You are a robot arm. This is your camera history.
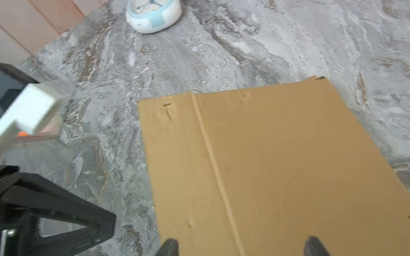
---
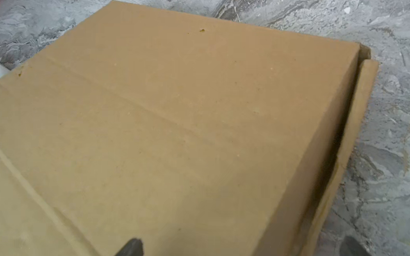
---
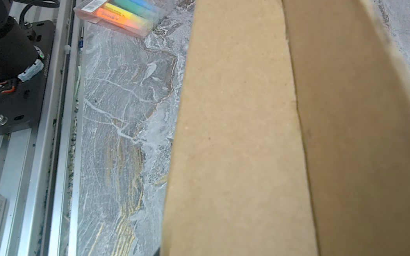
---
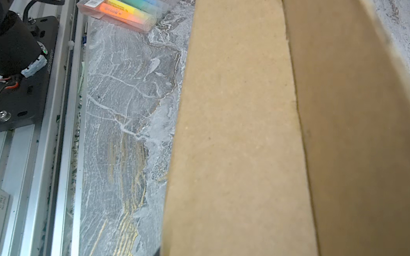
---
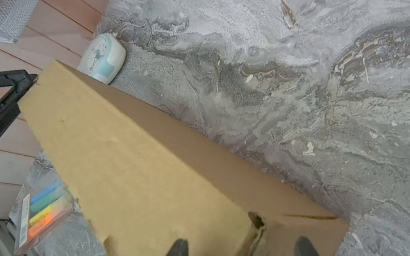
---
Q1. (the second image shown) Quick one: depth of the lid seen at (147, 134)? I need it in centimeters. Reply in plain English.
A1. The lid seen at (147, 134) sits about 15.7 centimeters away.

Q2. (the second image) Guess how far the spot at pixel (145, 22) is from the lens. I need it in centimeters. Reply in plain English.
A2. Roughly 23.9 centimeters from the viewpoint.

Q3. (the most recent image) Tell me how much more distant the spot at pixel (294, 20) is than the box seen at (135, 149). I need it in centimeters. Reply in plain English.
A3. The spot at pixel (294, 20) is 15.2 centimeters farther back.

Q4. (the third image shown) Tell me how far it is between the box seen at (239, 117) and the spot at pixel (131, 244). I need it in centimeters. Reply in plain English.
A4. Just about 21.0 centimeters.

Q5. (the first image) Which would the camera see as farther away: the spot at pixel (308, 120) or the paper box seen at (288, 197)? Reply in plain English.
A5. The spot at pixel (308, 120), by depth.

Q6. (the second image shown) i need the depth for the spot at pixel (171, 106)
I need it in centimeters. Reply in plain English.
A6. Close to 16.3 centimeters.

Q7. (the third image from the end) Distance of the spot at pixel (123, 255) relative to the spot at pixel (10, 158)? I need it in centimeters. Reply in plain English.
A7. Just about 17.5 centimeters.

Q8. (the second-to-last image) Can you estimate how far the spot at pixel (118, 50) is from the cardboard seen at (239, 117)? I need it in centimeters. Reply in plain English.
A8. Roughly 34.8 centimeters.

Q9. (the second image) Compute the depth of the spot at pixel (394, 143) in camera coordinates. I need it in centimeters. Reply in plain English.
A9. Maybe 16.4 centimeters.

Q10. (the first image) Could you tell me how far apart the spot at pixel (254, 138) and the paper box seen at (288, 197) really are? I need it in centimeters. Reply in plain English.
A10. It's about 5.3 centimeters.

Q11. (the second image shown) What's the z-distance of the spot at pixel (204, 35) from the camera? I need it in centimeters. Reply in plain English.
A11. 19.7 centimeters.

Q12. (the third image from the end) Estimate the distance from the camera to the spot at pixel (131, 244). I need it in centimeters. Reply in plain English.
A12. I'd say 26.1 centimeters.

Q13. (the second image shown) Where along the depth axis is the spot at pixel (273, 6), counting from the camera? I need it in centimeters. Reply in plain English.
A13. It's roughly 24.3 centimeters from the lens.

